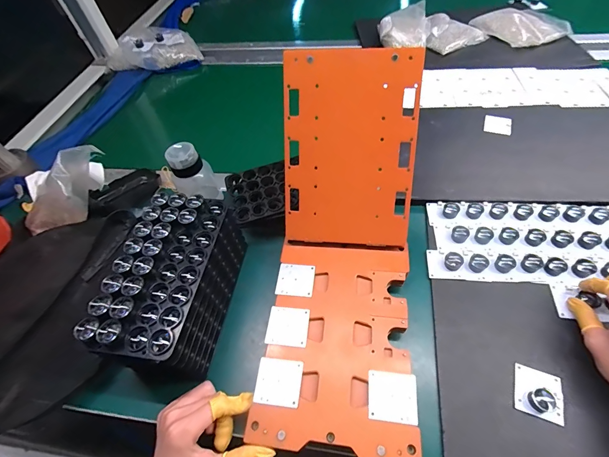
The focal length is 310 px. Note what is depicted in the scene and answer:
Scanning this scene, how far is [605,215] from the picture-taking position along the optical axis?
429 millimetres

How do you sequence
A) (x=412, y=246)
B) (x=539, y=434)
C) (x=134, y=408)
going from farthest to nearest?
(x=412, y=246), (x=134, y=408), (x=539, y=434)

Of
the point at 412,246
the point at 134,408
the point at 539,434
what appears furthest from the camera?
the point at 412,246

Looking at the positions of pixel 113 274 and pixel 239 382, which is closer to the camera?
pixel 113 274

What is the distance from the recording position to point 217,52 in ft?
2.80

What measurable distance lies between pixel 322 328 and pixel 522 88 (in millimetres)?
631

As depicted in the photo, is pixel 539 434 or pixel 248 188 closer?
pixel 539 434

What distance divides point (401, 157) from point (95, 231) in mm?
452

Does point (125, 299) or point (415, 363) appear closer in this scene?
point (125, 299)

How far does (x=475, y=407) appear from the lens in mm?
330

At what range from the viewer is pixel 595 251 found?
41.0 cm

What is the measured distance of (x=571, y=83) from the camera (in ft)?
1.98

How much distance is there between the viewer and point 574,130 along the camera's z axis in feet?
1.73

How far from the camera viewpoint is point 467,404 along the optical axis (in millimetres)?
332

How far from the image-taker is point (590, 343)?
12.78 inches

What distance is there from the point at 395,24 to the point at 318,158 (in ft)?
1.91

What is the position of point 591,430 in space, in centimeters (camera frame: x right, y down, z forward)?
(28.7, 20.2, 30.5)

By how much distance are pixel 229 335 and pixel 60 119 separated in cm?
69.5

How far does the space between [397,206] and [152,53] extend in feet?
2.64

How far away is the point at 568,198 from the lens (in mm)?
456

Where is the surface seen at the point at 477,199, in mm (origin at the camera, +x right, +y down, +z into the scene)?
(270, -46, 476)

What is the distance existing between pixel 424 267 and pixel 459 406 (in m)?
0.17

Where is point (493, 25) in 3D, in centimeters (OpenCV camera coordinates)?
(46.8, -50.2, 74.4)
